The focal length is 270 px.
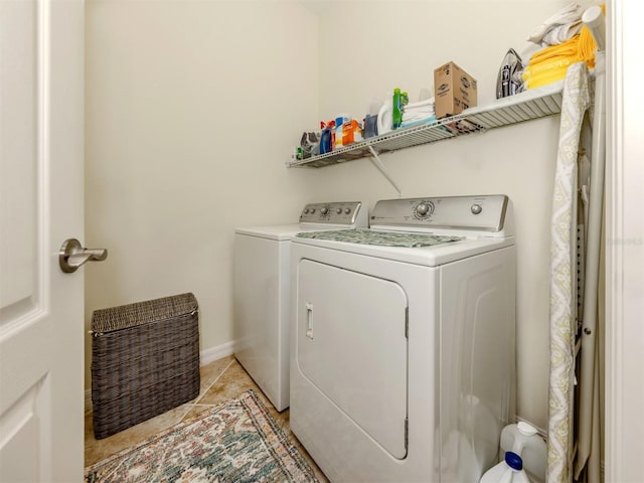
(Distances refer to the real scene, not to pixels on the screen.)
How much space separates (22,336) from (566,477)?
1.55 m

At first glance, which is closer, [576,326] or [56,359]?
[56,359]

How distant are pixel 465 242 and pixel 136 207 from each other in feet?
6.08

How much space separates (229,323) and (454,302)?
69.6 inches

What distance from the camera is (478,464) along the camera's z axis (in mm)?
977

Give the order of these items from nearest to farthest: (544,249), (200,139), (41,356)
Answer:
(41,356) < (544,249) < (200,139)

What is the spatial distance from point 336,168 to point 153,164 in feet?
4.36

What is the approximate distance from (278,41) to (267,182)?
121cm

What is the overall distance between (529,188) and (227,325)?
2094mm

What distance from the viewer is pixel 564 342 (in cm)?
92

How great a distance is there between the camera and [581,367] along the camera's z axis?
1.00m

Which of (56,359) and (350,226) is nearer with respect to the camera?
(56,359)

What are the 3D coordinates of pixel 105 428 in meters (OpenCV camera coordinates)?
(-1.10, 0.95, 1.38)

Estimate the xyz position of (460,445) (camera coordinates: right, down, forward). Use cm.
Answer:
(45, 66, 88)

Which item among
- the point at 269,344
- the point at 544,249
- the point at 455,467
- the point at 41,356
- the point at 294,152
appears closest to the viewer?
the point at 41,356

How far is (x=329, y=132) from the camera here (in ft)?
6.32

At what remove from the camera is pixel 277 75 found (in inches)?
90.9

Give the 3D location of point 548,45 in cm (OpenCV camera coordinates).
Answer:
(90, -77, 107)

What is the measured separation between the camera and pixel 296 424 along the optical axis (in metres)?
1.32

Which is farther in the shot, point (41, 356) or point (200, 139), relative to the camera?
point (200, 139)

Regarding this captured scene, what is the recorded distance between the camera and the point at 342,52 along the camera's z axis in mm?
2252

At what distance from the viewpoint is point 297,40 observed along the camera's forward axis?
2412 millimetres

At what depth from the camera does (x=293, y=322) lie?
1.31 meters
